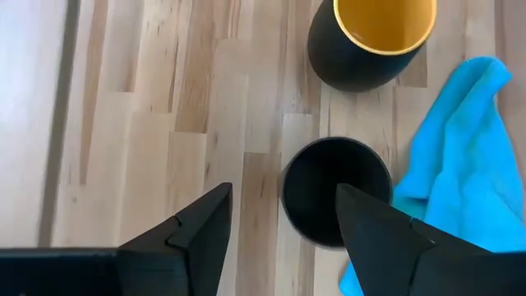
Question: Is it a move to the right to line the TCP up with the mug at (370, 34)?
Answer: Yes

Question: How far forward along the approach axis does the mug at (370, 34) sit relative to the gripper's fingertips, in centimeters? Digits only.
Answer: 22.5

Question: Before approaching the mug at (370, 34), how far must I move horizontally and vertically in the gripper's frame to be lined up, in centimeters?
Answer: 10.6 right / 7.6 up

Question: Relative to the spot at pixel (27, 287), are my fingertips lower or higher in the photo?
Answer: Higher

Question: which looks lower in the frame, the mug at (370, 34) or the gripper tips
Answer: The gripper tips

